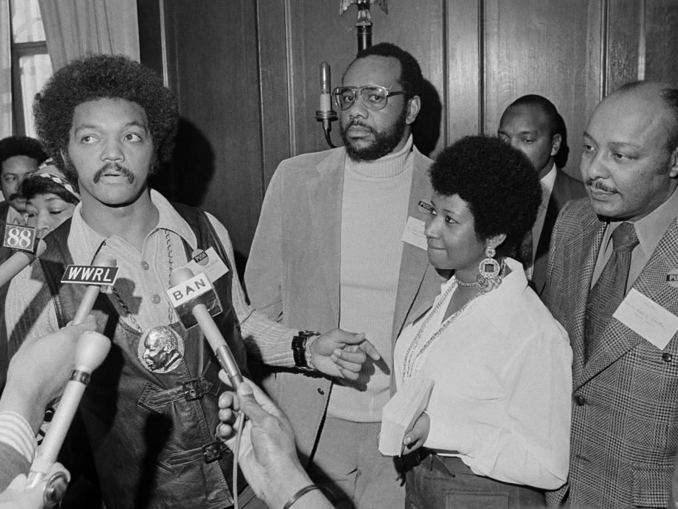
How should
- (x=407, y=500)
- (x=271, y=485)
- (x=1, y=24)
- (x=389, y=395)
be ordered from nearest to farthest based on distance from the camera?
(x=271, y=485), (x=407, y=500), (x=389, y=395), (x=1, y=24)

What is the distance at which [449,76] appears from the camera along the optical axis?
3.54 metres

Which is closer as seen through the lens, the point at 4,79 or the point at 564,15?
the point at 564,15

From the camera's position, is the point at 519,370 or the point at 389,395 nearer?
the point at 519,370

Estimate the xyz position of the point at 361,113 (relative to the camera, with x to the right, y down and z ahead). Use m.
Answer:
(0.10, -0.61, 2.83)

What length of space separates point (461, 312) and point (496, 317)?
0.47 feet

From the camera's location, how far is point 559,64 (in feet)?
11.1

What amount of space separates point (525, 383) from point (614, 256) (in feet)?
1.89

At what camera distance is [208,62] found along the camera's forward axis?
3.77 m

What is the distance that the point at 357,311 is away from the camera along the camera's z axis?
2.68 metres

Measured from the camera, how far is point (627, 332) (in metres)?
1.90

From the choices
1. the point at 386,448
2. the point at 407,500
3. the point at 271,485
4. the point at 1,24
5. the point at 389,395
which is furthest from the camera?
the point at 1,24

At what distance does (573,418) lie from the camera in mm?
2007

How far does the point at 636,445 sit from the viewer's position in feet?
6.02

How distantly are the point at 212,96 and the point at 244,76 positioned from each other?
0.73ft

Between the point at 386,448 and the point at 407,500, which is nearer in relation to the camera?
the point at 386,448

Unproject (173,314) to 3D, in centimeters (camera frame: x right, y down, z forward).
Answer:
(-46, 17, 184)

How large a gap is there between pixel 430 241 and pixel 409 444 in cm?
68

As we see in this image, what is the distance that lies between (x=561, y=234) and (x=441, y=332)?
65 cm

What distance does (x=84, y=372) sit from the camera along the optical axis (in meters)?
1.07

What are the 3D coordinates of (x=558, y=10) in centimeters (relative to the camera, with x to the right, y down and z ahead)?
(113, -125, 334)

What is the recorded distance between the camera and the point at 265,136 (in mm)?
3781

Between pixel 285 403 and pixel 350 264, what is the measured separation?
2.05 feet
